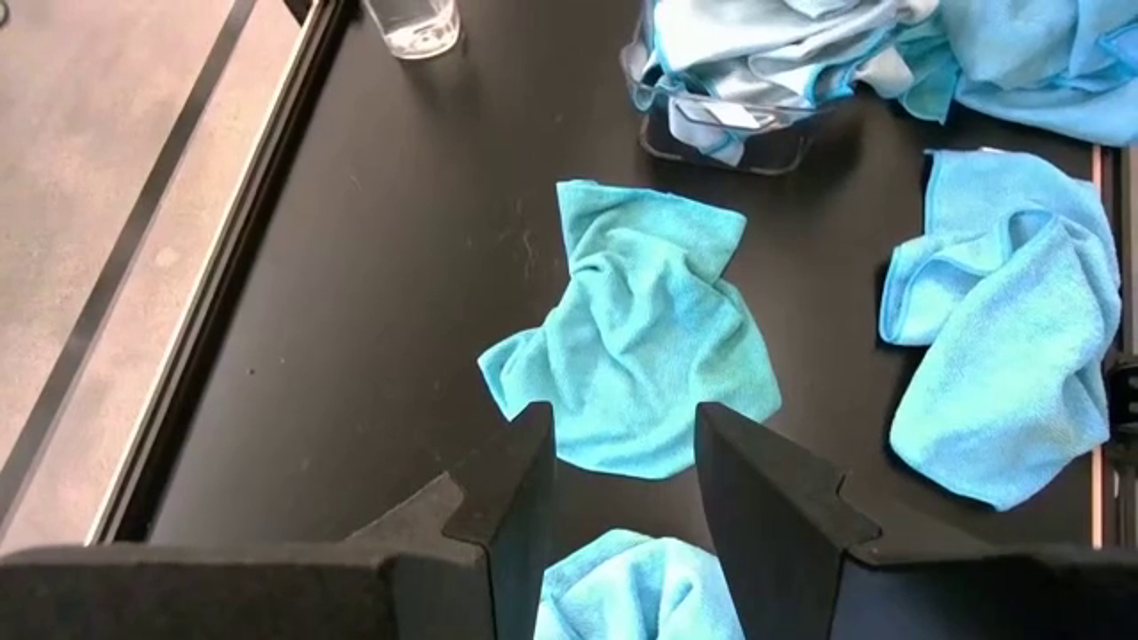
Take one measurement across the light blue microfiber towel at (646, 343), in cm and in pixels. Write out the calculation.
Actual size ~ 23.4 cm
Endpoints: (591, 467), (708, 206)
Apparent size = sqrt((708 - 591)**2 + (467 - 206)**2) = 286 px
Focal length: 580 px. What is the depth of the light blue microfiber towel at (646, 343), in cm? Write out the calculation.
Depth = focal length * actual size / apparent size = 580 * 23.4 / 286 = 47.5 cm
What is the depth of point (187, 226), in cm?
159.9
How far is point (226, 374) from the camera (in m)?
0.51
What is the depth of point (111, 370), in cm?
149.0
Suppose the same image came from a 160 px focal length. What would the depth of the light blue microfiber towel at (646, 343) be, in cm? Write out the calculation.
Depth = focal length * actual size / apparent size = 160 * 23.4 / 286 = 13.1 cm
